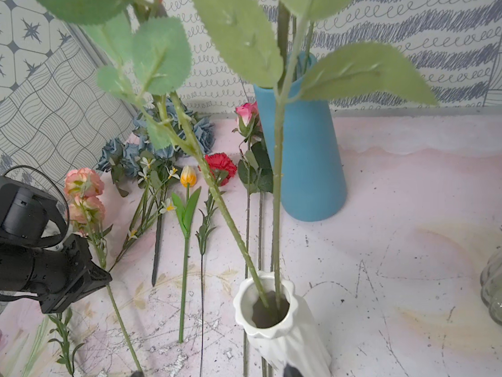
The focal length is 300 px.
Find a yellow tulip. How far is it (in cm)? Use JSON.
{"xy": [188, 173], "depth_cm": 61.1}
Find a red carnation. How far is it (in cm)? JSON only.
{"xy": [219, 162], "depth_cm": 55.5}
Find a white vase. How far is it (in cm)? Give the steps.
Pixel: (290, 344)
Opposite edges: (256, 349), (312, 316)
Span in the image = sqrt((312 - 256)^2 + (349 - 316)^2) = 65 px
Real span: about 5.2 cm
Depth = focal length * real span / span in the image = 300 * 5.2 / 65 = 24.0 cm
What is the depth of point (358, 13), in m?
0.455
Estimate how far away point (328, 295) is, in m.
0.396
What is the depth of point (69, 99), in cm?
77.3
